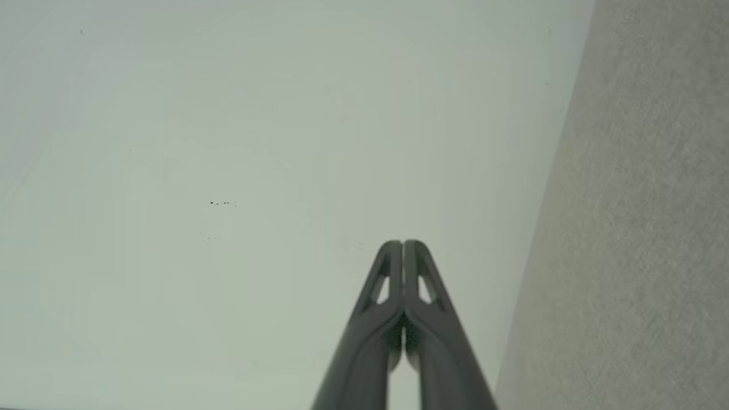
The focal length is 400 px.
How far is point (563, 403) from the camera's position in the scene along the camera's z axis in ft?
1.00

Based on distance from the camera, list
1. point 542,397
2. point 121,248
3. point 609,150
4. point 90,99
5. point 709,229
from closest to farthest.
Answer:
point 709,229 < point 609,150 < point 542,397 < point 90,99 < point 121,248

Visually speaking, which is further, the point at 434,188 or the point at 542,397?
the point at 434,188

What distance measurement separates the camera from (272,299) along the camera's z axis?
72.9 cm

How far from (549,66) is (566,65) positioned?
2.5 cm

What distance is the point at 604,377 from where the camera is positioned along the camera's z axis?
0.24 meters

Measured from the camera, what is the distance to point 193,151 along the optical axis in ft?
2.15

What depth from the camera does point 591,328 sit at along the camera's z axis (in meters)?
0.26

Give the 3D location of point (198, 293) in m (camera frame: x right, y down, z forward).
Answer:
(-0.307, 0.164, 0.747)

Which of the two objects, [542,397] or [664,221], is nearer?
[664,221]

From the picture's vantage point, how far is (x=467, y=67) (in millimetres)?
558

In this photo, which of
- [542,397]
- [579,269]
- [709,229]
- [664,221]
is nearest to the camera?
[709,229]

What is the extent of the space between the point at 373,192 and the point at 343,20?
0.26 meters

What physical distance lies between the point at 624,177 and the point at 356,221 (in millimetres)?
479

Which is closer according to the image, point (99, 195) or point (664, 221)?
point (664, 221)

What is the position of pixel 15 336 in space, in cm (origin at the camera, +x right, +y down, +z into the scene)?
(-74.3, 27.9, 85.6)

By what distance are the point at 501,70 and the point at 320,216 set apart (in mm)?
360

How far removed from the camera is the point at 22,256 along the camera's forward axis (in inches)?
29.45

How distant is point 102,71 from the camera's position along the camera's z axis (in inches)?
23.96

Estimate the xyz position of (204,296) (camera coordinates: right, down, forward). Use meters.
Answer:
(-0.297, 0.170, 0.748)

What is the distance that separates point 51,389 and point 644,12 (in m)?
1.25

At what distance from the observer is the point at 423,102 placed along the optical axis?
0.59 meters

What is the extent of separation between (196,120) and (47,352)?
0.67 meters
